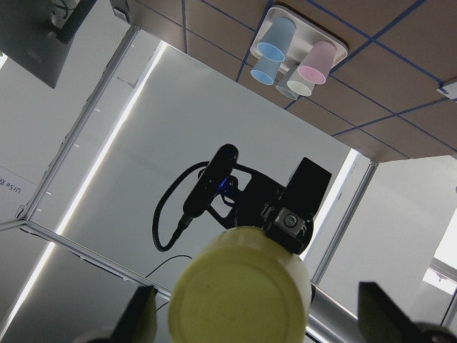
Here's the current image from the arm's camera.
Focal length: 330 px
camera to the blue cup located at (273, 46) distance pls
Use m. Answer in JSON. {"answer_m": 0.793}
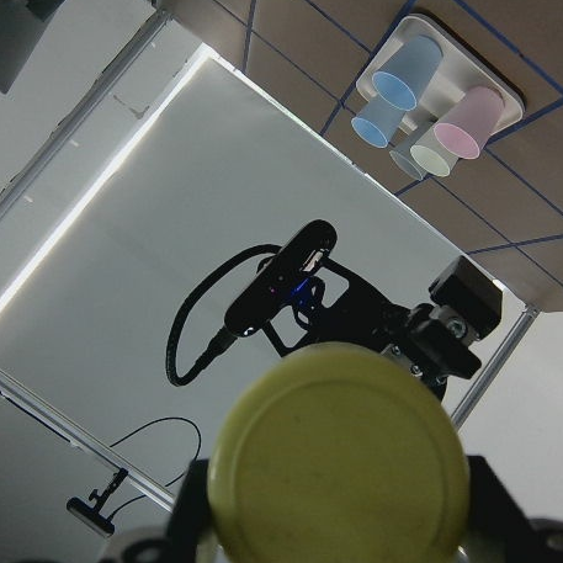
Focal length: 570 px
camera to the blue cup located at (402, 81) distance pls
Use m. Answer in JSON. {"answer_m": 0.796}
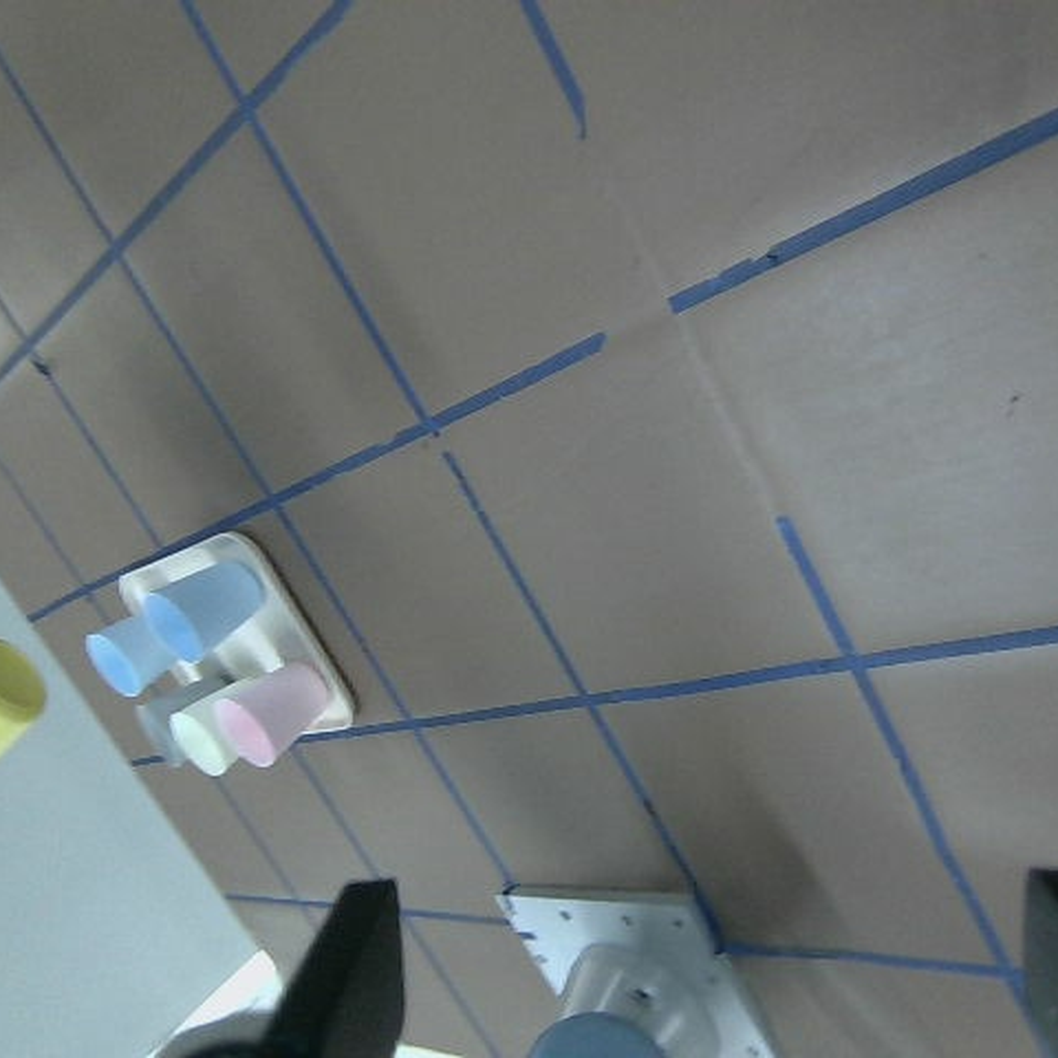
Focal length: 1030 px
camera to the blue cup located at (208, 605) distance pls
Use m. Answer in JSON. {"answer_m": 0.930}
